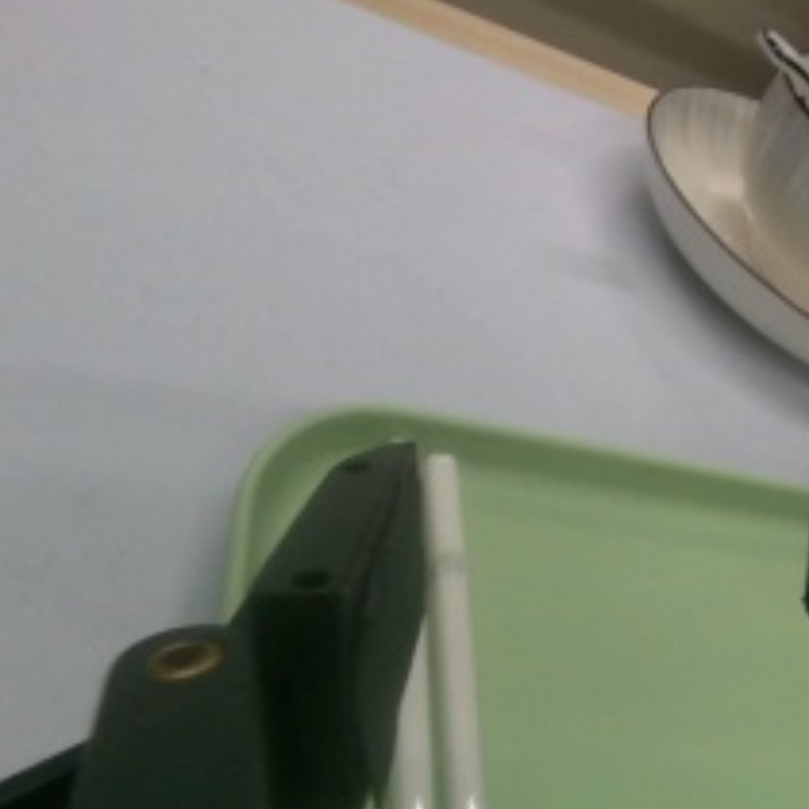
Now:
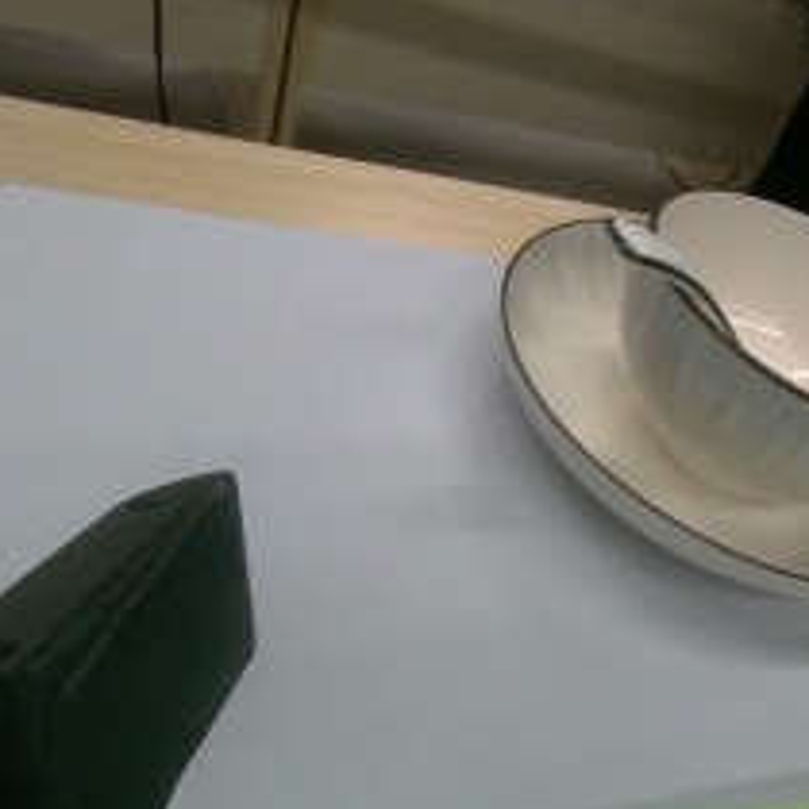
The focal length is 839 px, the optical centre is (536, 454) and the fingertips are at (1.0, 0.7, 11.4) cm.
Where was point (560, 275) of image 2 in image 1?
[687, 128]
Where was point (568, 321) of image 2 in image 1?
[690, 166]
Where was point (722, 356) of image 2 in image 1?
out of view
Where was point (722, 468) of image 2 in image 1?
out of view
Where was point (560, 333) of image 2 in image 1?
[684, 170]
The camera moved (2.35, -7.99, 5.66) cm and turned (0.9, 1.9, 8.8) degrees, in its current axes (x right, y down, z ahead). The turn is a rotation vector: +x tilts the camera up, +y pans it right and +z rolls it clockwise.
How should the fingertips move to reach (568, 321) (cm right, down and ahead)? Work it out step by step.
In image 1: (690, 166)
Lens distortion: small
Corrected for the turn = (690, 166) rotated by (-0.9, -1.9, -8.8) degrees = (616, 164)
Disparity in y = 164 − 321 = -157 px
Pixels from centre = 164 − 454 = -290 px
Depth = (focal length × move down − pixels from centre × move ahead) ÷ disparity = (839 × (-7.99) − (-290) × 5.66) ÷ (-157) = (-6703.61 − (-1641.4)) ÷ (-157) = -5062.21 ÷ (-157) = 32.2 cm
Right of the camera = (x − centre x) × depth ÷ focal length = (568 − 536) × 32.2 ÷ 839 = 1.2 cm
Down from the camera = (y − centre y) × depth ÷ focal length = (321 − 454) × 32.2 ÷ 839 = -5.1 cm
Offset = (right, down, depth) − fingertips = (1.2, -5.1, 32.2) − (1.0, 0.7, 11.4) = (0.2, -5.8, 20.8) cm
Would the fingertips close on that exact spot? no
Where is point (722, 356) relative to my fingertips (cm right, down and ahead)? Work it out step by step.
In image 1: out of view, so can't triangulate
Depth by eye ≈ 22.0 cm
Right of the camera = (x − centre x) × depth ÷ focal length = (722 − 536) × 22.0 ÷ 839 = 4.9 cm
Down from the camera = (y − centre y) × depth ÷ focal length = (356 − 454) × 22.0 ÷ 839 = -2.6 cm
Offset = (right, down, depth) − fingertips = (4.9, -2.6, 22.0) − (1.0, 0.7, 11.4) = (3.9, -3.3, 10.6) cm
Would the fingertips close on that exact spot? no
